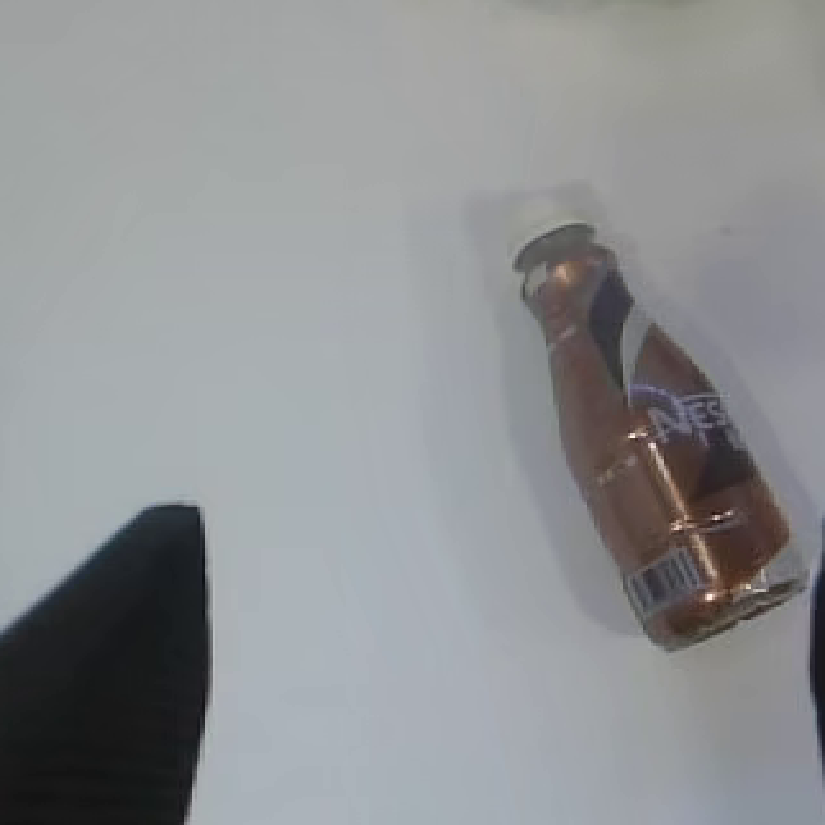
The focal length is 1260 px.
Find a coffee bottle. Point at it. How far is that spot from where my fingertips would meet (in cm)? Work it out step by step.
Where the fingertips would meet: pixel (509, 590), depth ≈ 12.0 cm
Coffee bottle: pixel (685, 513), depth ≈ 39.9 cm
Ahead = object depth − fingertip depth = 39.9 − 12.0 = 27.9 cm
Right of the fingertips ≈ 6.1 cm
Down from the fingertips ≈ 4.9 cm
Straight-line distance = √(ahead² + right² + down²) = √(27.9² + 6.1² + 4.9²) = 29.0 cm
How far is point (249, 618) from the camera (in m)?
0.441
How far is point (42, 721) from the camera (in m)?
0.081
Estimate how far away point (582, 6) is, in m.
0.530
